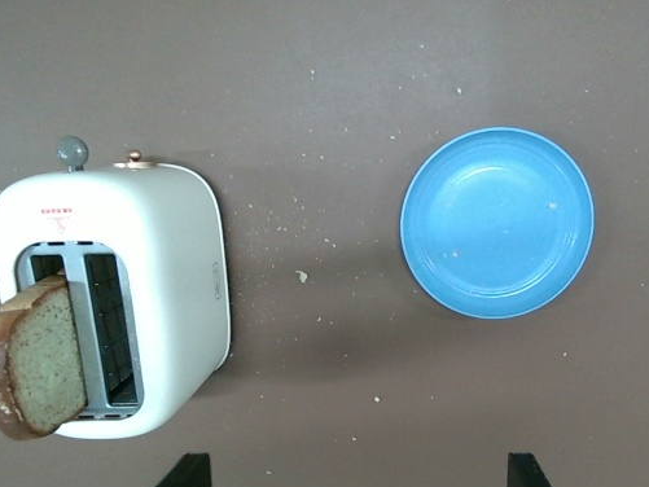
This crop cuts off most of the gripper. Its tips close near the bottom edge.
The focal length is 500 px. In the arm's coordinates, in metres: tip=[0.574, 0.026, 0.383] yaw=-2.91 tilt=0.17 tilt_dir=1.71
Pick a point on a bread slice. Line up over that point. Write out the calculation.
Bread slice: at (30, 371)
Where the gripper would land: (388, 238)
Error right in the picture ≈ -0.247 m
Error up in the picture ≈ -0.046 m
Picture right, in the arm's axes = (cos(yaw), sin(yaw)) = (cos(-2.91), sin(-2.91)) = (-0.973, -0.230)
Picture up, in the arm's axes = (-sin(yaw), cos(yaw)) = (0.230, -0.973)
Move = error right × picture right + error up × picture up = -0.247 × (-0.973, -0.230) + (-0.046) × (0.230, -0.973) = (0.230, 0.102) m
New position = tip + move = (0.574, 0.026) + (0.230, 0.102) = (0.804, 0.128) m
Distance to move = √(0.230² + 0.102²) = 0.252 m
Lined up before moving (within 0.02 m)? 0.252 ≥ 0.02, so no
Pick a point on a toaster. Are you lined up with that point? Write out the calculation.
Toaster: at (131, 228)
Where the gripper would land: (388, 238)
Error right in the picture ≈ -0.190 m
Error up in the picture ≈ 0.043 m
Picture right, in the arm's axes = (cos(yaw), sin(yaw)) = (cos(-2.91), sin(-2.91)) = (-0.973, -0.230)
Picture up, in the arm's axes = (-sin(yaw), cos(yaw)) = (0.230, -0.973)
Move = error right × picture right + error up × picture up = -0.190 × (-0.973, -0.230) + 0.043 × (0.230, -0.973) = (0.195, 0.002) m
New position = tip + move = (0.574, 0.026) + (0.195, 0.002) = (0.769, 0.028) m
Distance to move = √(0.195² + 0.002²) = 0.195 m
Lined up (within 0.02 m)? 0.195 ≥ 0.02, so no
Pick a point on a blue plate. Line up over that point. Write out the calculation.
Blue plate: at (496, 219)
Where the gripper would land: (388, 238)
Error right in the picture ≈ 0.115 m
Error up in the picture ≈ 0.019 m
Picture right, in the arm's axes = (cos(yaw), sin(yaw)) = (cos(-2.91), sin(-2.91)) = (-0.973, -0.230)
Picture up, in the arm's axes = (-sin(yaw), cos(yaw)) = (0.230, -0.973)
Move = error right × picture right + error up × picture up = 0.115 × (-0.973, -0.230) + 0.019 × (0.230, -0.973) = (-0.108, -0.045) m
New position = tip + move = (0.574, 0.026) + (-0.108, -0.045) = (0.466, -0.019) m
Distance to move = √((-0.108)² + (-0.045)²) = 0.117 m
Lined up before moving (within 0.02 m)? 0.117 ≥ 0.02, so no
